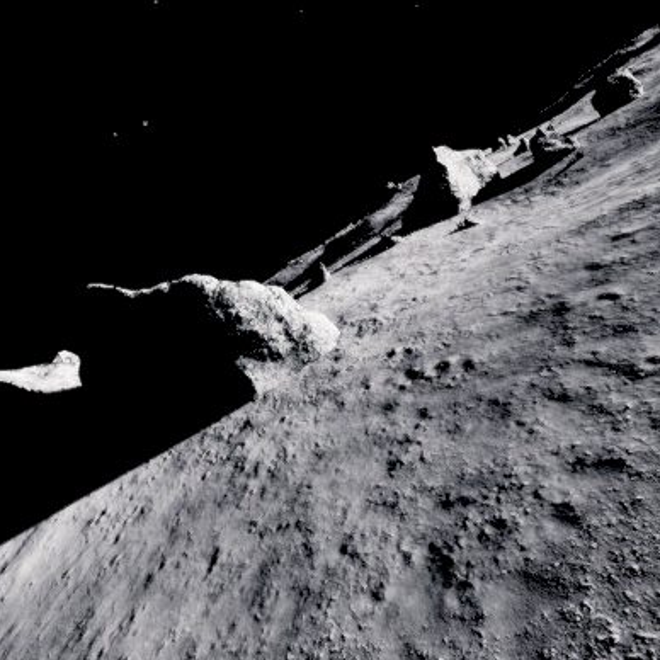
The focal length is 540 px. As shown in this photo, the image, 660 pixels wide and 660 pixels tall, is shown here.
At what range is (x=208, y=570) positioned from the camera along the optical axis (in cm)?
1205

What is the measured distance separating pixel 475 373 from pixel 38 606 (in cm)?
1332

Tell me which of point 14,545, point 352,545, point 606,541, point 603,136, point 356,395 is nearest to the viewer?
point 606,541

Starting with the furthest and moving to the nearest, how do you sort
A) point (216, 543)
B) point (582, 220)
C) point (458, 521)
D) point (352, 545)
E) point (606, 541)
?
point (582, 220), point (216, 543), point (352, 545), point (458, 521), point (606, 541)

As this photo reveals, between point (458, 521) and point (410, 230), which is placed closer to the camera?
point (458, 521)

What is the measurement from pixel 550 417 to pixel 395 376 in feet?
23.3

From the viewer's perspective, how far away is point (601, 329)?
11.5m

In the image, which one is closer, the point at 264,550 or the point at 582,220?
the point at 264,550

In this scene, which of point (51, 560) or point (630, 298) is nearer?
point (630, 298)

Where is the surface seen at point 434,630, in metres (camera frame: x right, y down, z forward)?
(1.36, 3.87, 7.02)

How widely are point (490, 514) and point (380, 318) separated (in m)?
17.1

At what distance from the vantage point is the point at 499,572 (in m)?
7.21

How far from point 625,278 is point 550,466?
6.96 m

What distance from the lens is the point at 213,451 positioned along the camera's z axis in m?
19.2

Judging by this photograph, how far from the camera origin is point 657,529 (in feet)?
20.6

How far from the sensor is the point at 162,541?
14750mm

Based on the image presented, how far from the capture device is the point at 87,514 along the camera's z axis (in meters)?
19.6

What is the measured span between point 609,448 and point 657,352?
8.36 feet

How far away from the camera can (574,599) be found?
615 centimetres

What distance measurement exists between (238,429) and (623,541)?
15262 millimetres

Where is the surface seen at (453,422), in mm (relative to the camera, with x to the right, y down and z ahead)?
(2709, 2022, 11794)

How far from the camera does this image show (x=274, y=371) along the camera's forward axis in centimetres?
2303

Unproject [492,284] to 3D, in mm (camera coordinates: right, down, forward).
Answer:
(6105, -1677, 20117)
